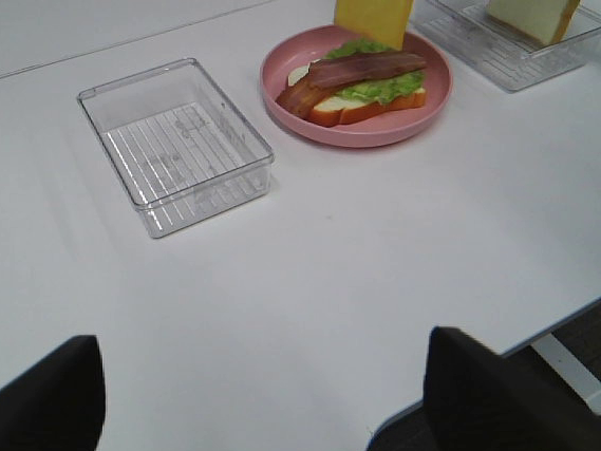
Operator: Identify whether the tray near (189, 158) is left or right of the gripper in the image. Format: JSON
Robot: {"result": "left"}
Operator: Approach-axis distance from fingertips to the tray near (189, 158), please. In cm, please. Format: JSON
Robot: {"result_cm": 42.9}
